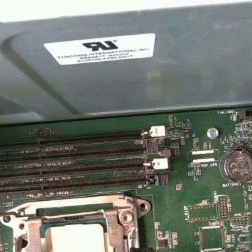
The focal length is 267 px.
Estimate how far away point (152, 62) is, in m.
0.090
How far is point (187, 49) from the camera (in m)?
0.082
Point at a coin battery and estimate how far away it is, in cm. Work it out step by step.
Pixel: (236, 165)
Edge pixels: (233, 149), (240, 181)
Size in pixels = sqrt((240 - 233)^2 + (181 - 149)^2) = 33 px
Physical size: about 2.2 cm
Depth = focal length * physical size / size in pixels = 267 * 2.2 / 33 = 17.8 cm
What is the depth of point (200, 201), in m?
0.183
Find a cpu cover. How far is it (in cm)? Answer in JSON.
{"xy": [33, 247], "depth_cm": 16.7}
